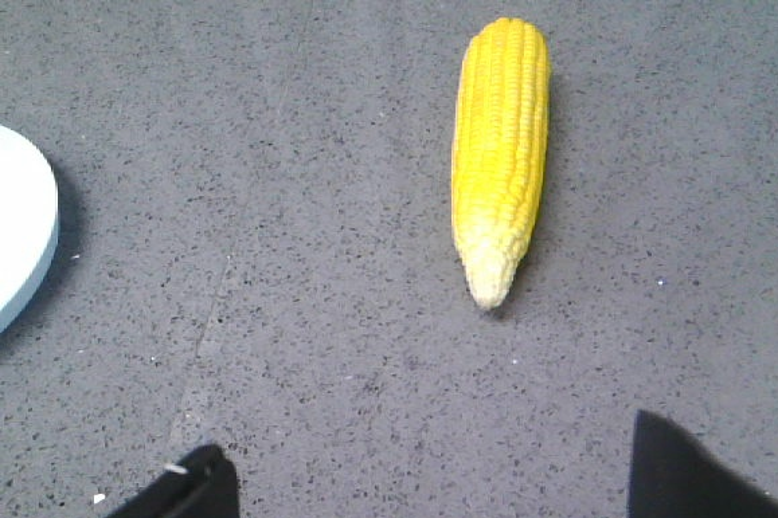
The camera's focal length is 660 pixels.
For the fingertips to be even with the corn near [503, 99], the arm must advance 0.258 meters.
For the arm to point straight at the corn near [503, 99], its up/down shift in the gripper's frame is 0.051 meters up.
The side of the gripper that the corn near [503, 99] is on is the right.
